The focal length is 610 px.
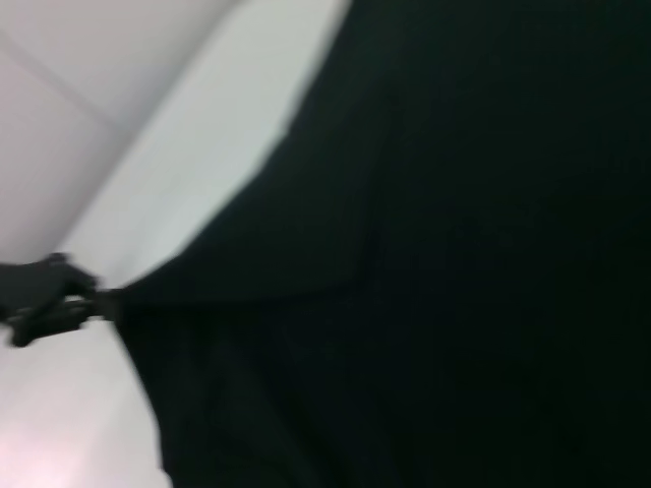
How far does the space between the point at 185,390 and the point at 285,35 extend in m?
0.368

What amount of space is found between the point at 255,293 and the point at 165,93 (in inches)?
16.03

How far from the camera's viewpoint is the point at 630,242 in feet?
0.920

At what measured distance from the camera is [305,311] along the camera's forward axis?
0.394 metres

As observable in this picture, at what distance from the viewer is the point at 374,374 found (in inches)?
13.19

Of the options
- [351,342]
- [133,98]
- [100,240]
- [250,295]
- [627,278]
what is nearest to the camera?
[627,278]

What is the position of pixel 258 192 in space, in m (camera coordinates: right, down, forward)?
(-0.058, -0.043, 0.495)

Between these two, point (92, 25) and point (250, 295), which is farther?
point (92, 25)

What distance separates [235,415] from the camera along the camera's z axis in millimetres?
385

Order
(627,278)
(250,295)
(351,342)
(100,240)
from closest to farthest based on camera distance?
(627,278)
(351,342)
(250,295)
(100,240)

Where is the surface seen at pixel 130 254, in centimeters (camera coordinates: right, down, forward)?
(-19.1, 0.8, 58.8)

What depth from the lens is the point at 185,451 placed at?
39.9 cm

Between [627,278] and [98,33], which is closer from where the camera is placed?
[627,278]

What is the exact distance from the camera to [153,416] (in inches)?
17.29

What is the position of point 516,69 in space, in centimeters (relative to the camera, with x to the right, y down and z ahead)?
(11.2, -10.8, 37.8)

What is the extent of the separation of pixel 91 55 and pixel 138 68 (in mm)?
58

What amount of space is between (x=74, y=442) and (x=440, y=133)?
36.5 centimetres

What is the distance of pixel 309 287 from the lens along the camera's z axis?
402mm

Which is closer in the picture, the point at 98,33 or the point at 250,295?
the point at 250,295

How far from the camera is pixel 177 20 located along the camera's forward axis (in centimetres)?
78.0

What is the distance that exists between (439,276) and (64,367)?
1.257ft

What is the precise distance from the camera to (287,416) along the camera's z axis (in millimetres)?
360

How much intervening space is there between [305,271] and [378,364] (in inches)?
3.91
